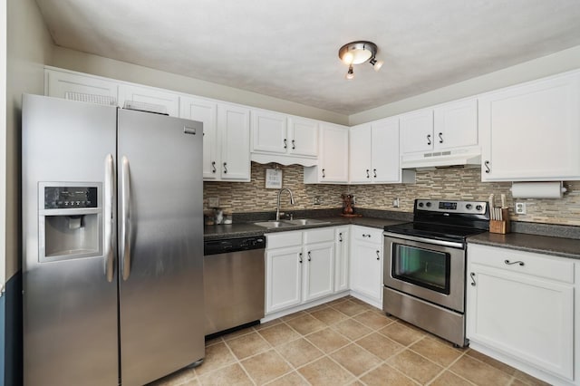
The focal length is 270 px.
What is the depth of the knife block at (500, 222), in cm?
238.1
